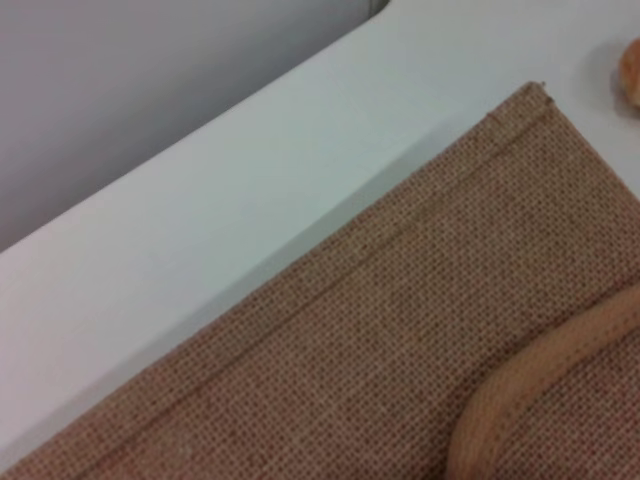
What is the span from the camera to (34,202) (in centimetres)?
28.4

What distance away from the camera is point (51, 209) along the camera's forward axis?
0.293 metres

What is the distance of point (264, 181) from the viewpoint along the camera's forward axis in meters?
0.284

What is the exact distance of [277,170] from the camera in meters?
0.288

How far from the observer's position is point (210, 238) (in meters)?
0.267

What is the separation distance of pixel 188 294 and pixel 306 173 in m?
0.080

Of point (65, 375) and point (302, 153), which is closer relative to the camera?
point (65, 375)

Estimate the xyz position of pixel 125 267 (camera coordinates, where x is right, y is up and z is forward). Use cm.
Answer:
(-8.0, -1.0, 26.0)

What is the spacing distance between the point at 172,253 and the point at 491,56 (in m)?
0.199

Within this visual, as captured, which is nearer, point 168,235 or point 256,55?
point 168,235

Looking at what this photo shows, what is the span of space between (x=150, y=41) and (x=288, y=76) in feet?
0.249

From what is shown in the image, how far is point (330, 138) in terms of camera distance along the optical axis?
0.299 meters

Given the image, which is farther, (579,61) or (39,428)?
(579,61)

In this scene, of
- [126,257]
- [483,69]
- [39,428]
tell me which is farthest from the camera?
[483,69]

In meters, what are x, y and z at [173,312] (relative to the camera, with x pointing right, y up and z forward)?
(-0.057, -0.028, 0.247)

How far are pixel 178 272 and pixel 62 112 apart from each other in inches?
3.41

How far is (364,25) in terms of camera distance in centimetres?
34.5

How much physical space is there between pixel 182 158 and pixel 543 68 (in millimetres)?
193

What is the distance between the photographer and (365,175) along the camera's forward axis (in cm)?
28.4

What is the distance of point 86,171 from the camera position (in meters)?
0.297

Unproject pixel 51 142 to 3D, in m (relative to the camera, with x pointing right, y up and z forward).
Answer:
(-0.116, 0.044, 0.272)

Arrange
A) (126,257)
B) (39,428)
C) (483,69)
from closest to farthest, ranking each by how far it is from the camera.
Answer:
1. (39,428)
2. (126,257)
3. (483,69)

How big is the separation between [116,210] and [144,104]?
0.188ft
